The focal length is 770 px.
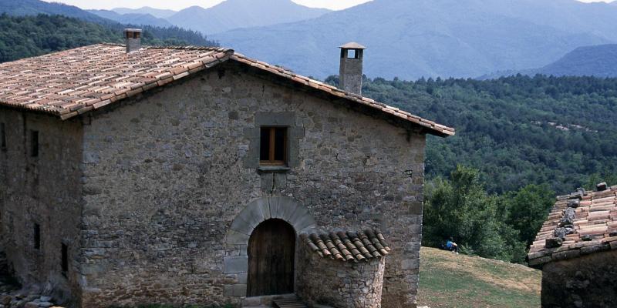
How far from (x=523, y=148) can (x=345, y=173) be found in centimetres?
5433

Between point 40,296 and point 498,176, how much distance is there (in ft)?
158

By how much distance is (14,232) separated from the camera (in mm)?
14930

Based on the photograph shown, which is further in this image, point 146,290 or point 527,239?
point 527,239

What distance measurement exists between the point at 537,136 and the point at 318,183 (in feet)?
189

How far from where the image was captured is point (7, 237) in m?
15.3

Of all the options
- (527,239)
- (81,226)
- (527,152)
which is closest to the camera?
(81,226)

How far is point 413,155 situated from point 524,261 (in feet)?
81.7

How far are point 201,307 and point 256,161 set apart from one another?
8.48ft

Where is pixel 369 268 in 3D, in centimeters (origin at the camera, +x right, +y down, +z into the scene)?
(103, 192, 1284)

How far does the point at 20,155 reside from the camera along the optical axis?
1443 cm

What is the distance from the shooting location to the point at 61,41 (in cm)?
5016

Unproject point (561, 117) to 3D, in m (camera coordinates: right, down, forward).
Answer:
(25.52, -3.69, 77.19)

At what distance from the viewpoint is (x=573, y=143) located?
6425 cm

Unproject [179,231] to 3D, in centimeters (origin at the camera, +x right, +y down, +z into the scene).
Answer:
(-210, 126, 1244)

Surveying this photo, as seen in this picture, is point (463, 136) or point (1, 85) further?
point (463, 136)

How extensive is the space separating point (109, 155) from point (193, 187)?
1.43m

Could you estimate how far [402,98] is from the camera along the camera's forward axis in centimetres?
7975

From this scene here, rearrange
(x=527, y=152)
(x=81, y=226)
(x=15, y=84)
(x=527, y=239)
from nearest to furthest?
1. (x=81, y=226)
2. (x=15, y=84)
3. (x=527, y=239)
4. (x=527, y=152)

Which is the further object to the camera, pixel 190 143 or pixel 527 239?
pixel 527 239

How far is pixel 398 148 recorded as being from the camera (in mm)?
13672

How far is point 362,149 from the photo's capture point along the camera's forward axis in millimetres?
13477

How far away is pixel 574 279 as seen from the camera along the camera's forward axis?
394 inches
